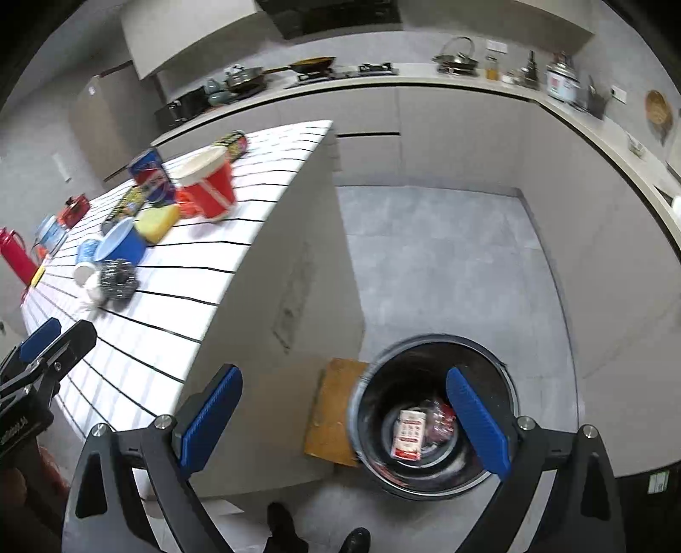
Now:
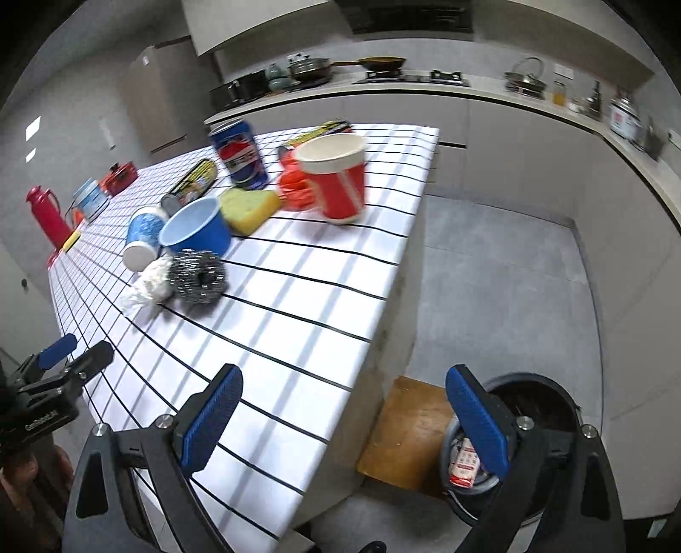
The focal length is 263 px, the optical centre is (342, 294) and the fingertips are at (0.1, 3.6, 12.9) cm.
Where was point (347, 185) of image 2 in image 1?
[209, 190]
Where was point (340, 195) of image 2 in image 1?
[207, 199]
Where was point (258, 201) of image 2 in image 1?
[163, 215]
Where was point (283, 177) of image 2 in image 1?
[178, 192]
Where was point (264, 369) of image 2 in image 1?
[154, 337]
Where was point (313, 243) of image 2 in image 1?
[196, 240]
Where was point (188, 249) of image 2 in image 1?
[110, 260]
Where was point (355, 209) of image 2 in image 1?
[223, 207]
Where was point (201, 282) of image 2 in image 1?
[118, 282]
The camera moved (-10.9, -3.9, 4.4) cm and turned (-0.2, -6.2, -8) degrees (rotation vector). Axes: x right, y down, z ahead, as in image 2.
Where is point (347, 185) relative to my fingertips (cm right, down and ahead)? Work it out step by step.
Match in image 1: (209, 190)
Lens distortion: too large to triangulate
Depth by eye ≈ 22.6 cm
Right of the camera ≈ 0.4 cm
Down from the camera ≈ -10.0 cm
Offset = (right, down, depth) - fingertips = (0.4, -10.0, 22.6) - (0.1, 3.6, 12.9) = (0.3, -13.6, 9.7) cm
Between the fingers? no
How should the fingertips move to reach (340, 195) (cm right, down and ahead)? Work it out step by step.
Match in image 1: (207, 199)
Lens distortion: too large to triangulate
Depth by eye ≈ 23.5 cm
Right of the camera ≈ -0.3 cm
Down from the camera ≈ -9.3 cm
Offset = (right, down, depth) - fingertips = (-0.3, -9.3, 23.5) - (0.1, 3.6, 12.9) = (-0.4, -12.9, 10.6) cm
Between the fingers? no
